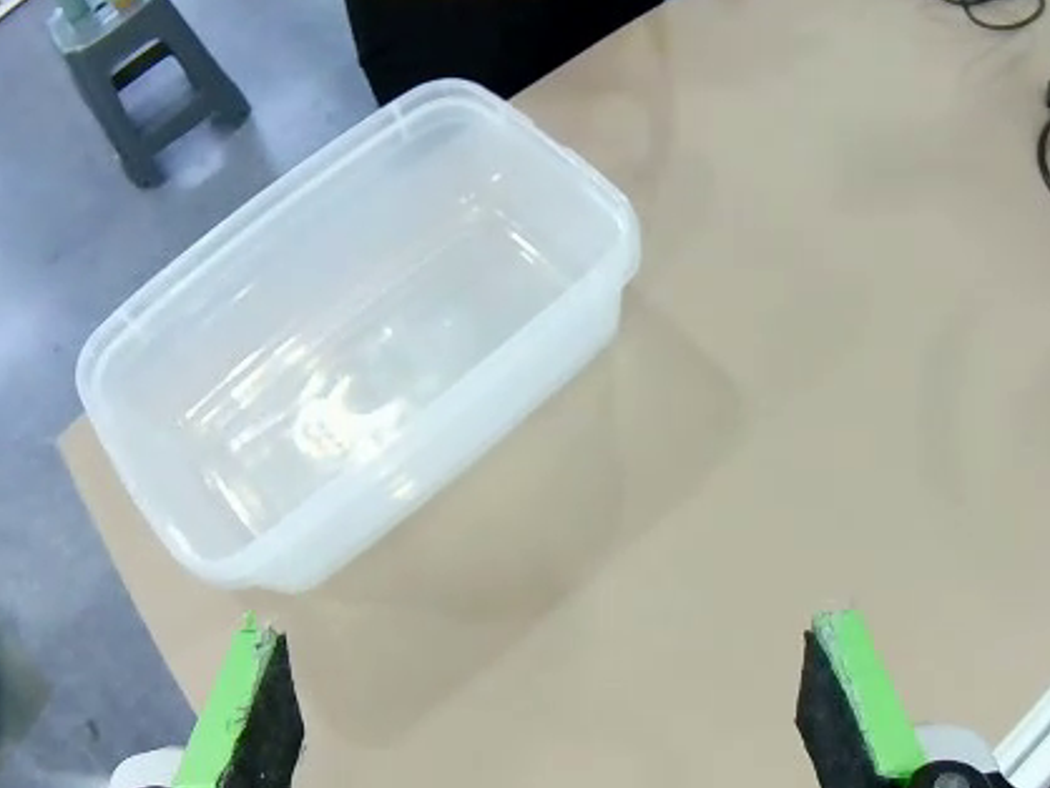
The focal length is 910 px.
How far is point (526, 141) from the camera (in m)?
0.57
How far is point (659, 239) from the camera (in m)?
0.65
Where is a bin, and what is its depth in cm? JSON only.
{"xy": [365, 327], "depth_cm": 63.8}
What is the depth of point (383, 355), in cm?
62.8
